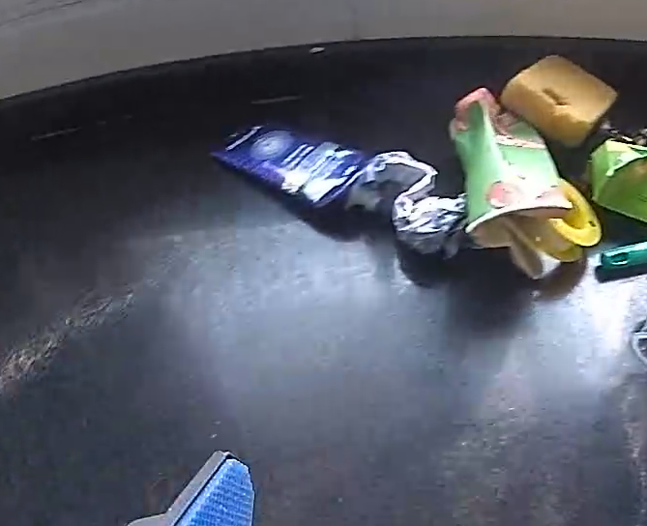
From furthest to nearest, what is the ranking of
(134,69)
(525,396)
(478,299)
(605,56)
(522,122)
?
(134,69), (605,56), (522,122), (478,299), (525,396)

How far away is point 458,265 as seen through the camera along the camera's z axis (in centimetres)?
36.7

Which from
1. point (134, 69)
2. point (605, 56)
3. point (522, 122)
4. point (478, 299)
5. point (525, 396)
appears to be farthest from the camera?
point (134, 69)

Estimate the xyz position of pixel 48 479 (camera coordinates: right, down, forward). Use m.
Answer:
(-0.172, 0.122, 0.313)

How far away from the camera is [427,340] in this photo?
1.106ft

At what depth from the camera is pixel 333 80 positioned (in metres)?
0.480

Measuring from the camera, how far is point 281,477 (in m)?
0.299

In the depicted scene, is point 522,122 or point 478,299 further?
point 522,122

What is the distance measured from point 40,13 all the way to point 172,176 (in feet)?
0.634

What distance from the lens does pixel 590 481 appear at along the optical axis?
0.271 meters

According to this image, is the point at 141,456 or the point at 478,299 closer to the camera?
the point at 141,456

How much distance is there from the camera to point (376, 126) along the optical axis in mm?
457

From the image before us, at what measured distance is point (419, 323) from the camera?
345 millimetres

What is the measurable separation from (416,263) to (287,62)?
0.211m

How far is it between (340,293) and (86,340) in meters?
0.173

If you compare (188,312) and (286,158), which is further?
(286,158)

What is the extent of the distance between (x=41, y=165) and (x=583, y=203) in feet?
1.476

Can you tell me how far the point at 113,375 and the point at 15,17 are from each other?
31.8 centimetres

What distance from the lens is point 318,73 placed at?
476 millimetres

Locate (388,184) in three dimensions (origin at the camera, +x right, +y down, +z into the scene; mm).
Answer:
(41, -51, 381)

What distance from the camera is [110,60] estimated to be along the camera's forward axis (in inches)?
18.73

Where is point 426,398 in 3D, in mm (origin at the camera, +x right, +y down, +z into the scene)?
(55, 74, 315)

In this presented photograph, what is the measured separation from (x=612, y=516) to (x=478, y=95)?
0.917 ft
